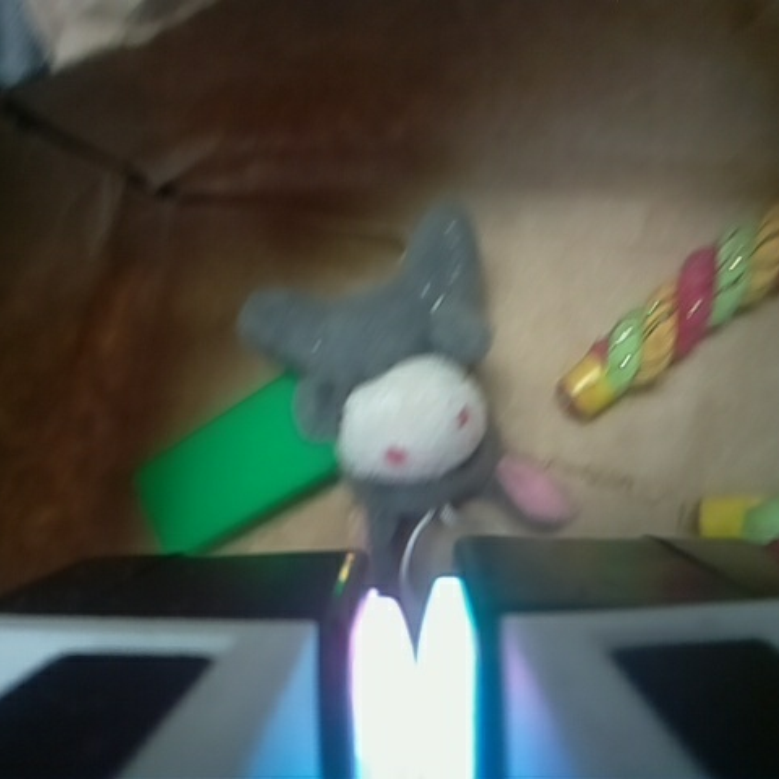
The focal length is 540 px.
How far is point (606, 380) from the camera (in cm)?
12.9
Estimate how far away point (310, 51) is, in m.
0.12
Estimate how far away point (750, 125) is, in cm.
11.6
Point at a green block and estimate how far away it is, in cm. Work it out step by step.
Location: (242, 466)
Edge pixels: (206, 423), (259, 518)
Apparent span = √((259 − 206)² + (518 − 423)²) = 109 px
Physical span ≈ 3.2 cm
Depth = focal length × physical span ÷ apparent span = 540 × 3.2 ÷ 109 = 15.9 cm
